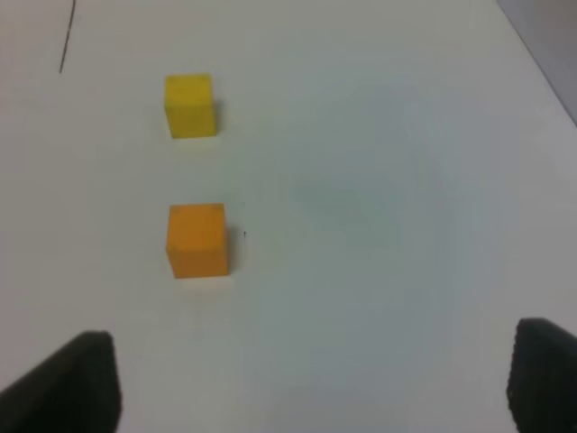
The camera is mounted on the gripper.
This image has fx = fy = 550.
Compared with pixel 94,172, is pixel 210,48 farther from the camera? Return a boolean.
true
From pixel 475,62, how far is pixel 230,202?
31.3 cm
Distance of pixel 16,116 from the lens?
52.3 cm
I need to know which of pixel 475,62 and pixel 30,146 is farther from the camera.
pixel 475,62
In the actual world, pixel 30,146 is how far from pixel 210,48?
21.3 cm
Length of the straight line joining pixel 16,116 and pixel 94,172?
11.3 cm
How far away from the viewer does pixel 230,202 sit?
46.0 cm
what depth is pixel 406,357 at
37.6 cm
